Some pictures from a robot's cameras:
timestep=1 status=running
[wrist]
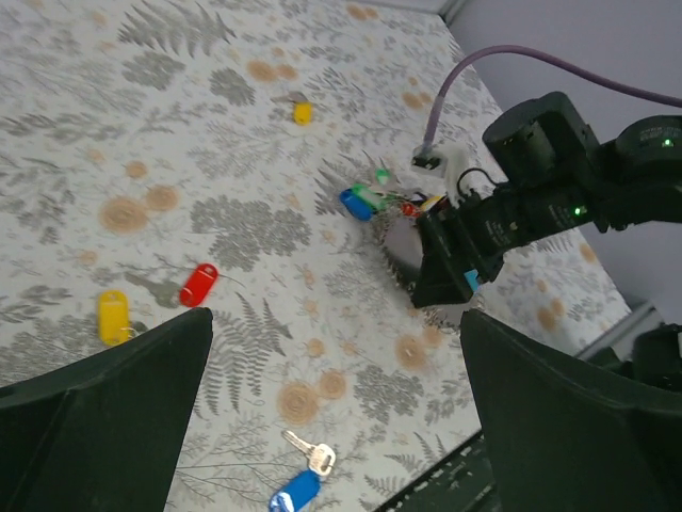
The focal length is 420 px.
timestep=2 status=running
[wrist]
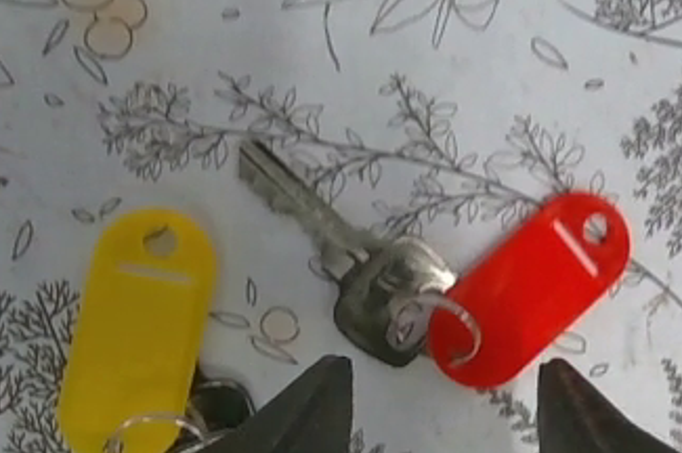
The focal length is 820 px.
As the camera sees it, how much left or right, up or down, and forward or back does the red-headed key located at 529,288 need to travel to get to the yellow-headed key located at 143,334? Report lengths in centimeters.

7.1 centimeters to the left, 0.8 centimeters down, 1.5 centimeters back

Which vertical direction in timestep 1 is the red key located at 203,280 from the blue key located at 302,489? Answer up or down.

Up

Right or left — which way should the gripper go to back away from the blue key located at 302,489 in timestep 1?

Right

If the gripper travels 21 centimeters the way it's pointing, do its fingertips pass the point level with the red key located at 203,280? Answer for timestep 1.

Yes

